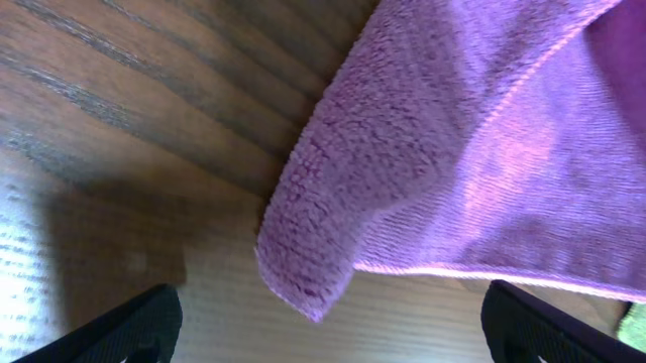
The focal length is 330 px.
A hand reaching in from which edge of the photo is less likely to knock the green cloth near x=631, y=334, right or left? Left.
Suppose a toy car drives from the green cloth near x=631, y=334 straight to the photo's left side. Does it have to cross the middle of the photo? Yes.
